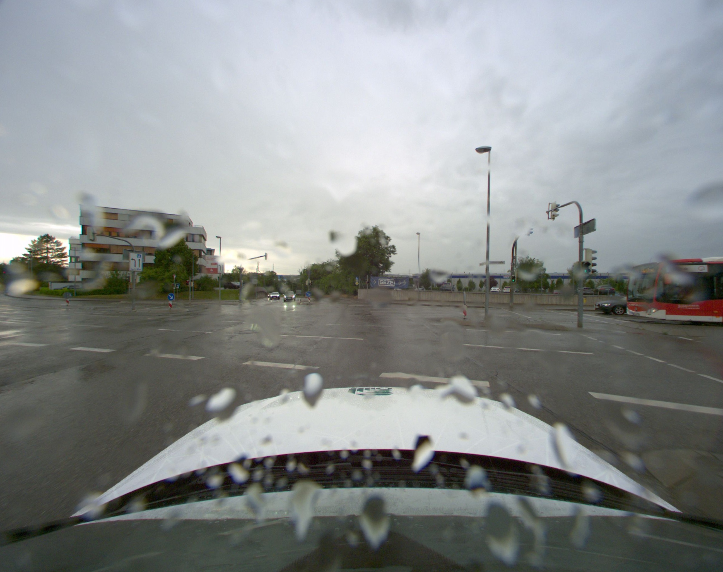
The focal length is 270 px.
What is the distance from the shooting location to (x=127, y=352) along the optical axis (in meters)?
7.03

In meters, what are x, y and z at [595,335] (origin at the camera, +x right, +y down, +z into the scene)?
(7.78, 1.70, 9.21)

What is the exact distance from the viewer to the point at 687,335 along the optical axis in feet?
30.9

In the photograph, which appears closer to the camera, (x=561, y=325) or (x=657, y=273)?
(x=561, y=325)

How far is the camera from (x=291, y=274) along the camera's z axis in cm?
2923

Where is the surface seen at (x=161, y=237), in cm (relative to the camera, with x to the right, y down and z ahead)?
(-4132, -932, 5436)

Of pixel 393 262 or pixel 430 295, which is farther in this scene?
pixel 393 262

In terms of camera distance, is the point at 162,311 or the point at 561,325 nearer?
the point at 561,325

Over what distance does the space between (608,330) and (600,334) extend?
1.40m

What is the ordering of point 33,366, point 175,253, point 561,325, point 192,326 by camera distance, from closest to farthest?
point 33,366, point 561,325, point 192,326, point 175,253

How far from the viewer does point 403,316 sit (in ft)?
49.8

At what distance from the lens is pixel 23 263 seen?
7192cm

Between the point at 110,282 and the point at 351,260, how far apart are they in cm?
4091

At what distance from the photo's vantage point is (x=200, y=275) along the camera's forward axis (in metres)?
57.1

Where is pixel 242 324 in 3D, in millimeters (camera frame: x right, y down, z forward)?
(-5621, 1815, 12268)

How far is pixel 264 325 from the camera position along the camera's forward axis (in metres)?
12.1

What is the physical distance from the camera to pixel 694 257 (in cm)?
1218

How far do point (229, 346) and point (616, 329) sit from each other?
1375cm

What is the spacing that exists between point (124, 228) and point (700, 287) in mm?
73158

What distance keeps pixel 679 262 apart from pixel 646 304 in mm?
2139

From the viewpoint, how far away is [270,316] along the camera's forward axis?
16134 mm

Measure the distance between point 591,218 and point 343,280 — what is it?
50198 millimetres

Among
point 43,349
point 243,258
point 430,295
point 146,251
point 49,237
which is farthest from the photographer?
point 49,237
